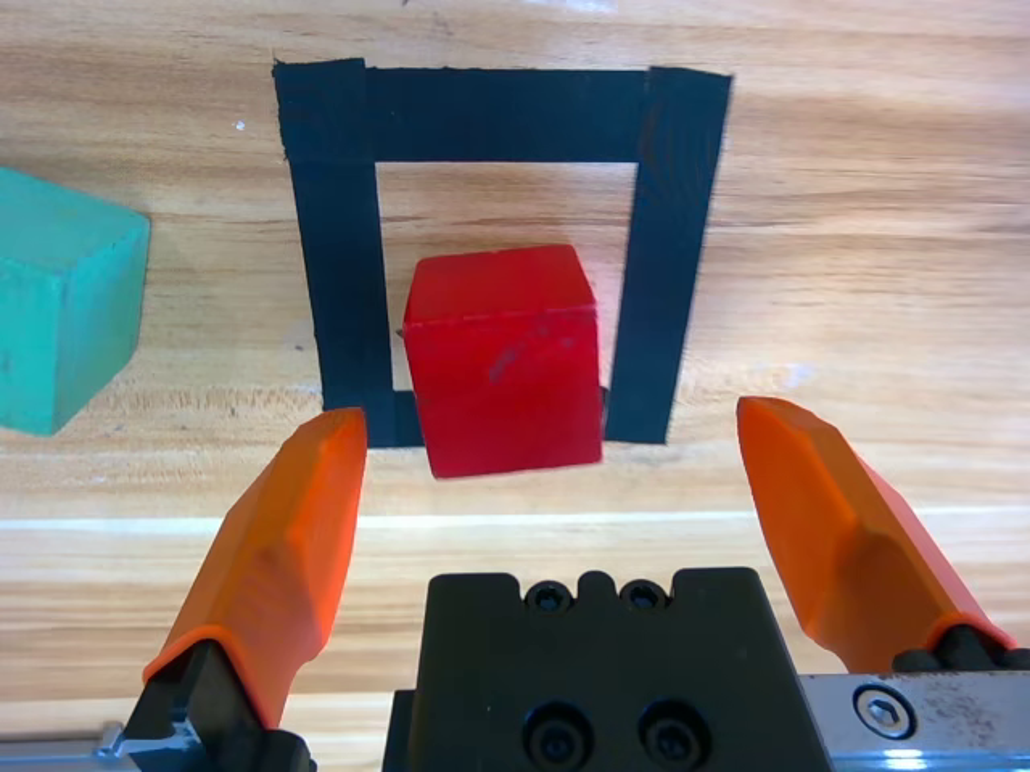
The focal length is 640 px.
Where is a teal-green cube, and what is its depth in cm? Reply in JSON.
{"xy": [73, 248], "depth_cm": 12.8}
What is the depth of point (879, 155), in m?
0.153
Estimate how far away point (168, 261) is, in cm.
15.8
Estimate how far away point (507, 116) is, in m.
0.145
